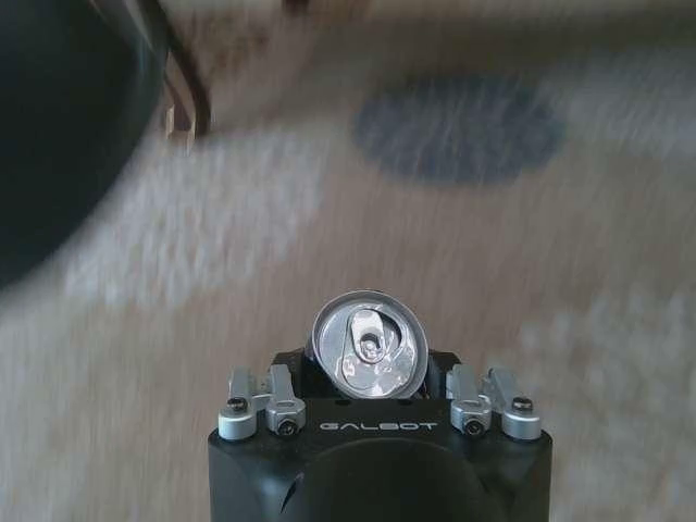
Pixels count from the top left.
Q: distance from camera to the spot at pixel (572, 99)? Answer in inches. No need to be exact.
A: About 28 inches.
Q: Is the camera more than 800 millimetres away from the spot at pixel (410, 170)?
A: No.
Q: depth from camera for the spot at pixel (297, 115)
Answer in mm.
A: About 762 millimetres.
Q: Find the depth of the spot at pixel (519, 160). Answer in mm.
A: About 626 millimetres.
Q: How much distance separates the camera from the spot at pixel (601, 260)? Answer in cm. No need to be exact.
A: About 50 centimetres.
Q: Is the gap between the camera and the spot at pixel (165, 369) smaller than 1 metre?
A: Yes.
